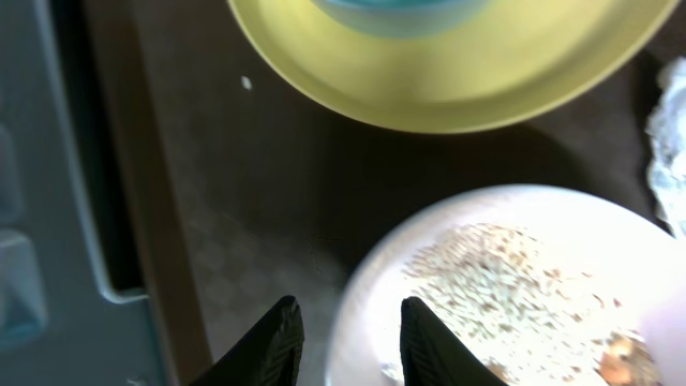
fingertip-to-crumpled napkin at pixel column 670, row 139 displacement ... 119 mm to the right / 35 mm up / 51 mm forward
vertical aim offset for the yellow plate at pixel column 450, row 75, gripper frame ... 53 mm up
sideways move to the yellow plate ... 44 mm to the right
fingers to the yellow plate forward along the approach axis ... 80 mm
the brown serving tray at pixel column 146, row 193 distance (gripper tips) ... 121 mm
